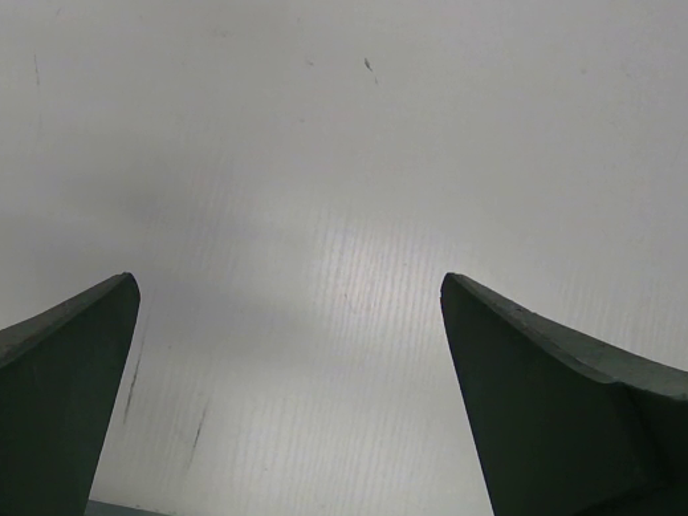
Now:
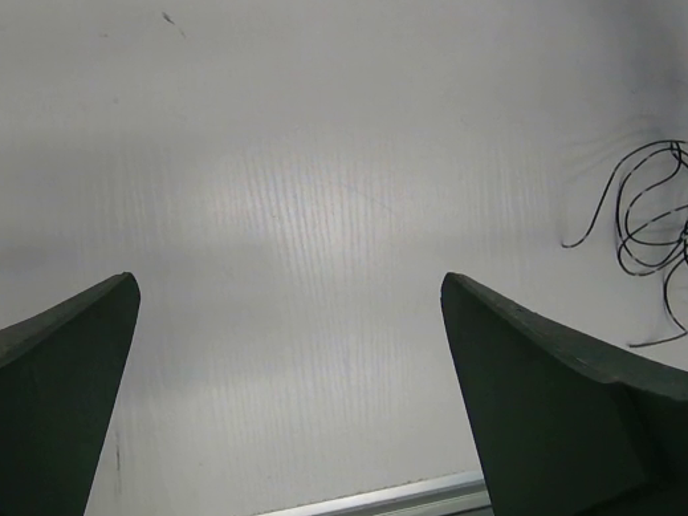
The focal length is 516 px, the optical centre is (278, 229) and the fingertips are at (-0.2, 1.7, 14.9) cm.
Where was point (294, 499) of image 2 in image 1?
out of view
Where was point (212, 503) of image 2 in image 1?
[264, 511]
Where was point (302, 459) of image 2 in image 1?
[359, 500]
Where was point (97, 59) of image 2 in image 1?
[298, 81]
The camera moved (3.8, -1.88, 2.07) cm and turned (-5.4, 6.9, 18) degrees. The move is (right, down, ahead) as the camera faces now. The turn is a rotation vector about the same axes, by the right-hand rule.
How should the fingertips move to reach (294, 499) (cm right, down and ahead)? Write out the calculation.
Same point in image 1: out of view, so can't triangulate
Estimated depth ≈ 29.0 cm
Right of the camera = (x − centre x) × depth / focal length = (294 − 278) × 29.0 / 516 = 0.9 cm
Down from the camera = (y − centre y) × depth / focal length = (499 − 229) × 29.0 / 516 = 15.2 cm
From the fingertips = (right, down, depth) − fingertips = (0.9, 15.2, 29.0) − (-0.2, 1.7, 14.9) = (1.1, 13.5, 14.1) cm
Between the fingers? no
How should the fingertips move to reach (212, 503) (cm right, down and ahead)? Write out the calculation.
Same point in image 1: (264, 511)
Lens distortion: small
Without the rotation = (264, 511) rotated by (5.4, -6.9, -18) degrees = (281, 452)
Parallax in x = 281 − 212 = 69 px
Pixels from centre = 281 − 278 = 3 px
Depth = (focal length × move right − pixels from centre × move ahead) / parallax = (516 × 3.8 − 3 × 2.07) / 69 = (1960.8 − 6.21) / 69 = 1954.59 / 69 = 28.3 cm
Right of the camera = (x − centre x) × depth / focal length = (212 − 278) × 28.3 / 516 = -3.6 cm
Down from the camera = (y − centre y) × depth / focal length = (503 − 229) × 28.3 / 516 = 15.0 cm
From the fingertips = (right, down, depth) − fingertips = (-3.6, 15.0, 28.3) − (-0.2, 1.7, 14.9) = (-3.4, 13.3, 13.4) cm
Between the fingers? no
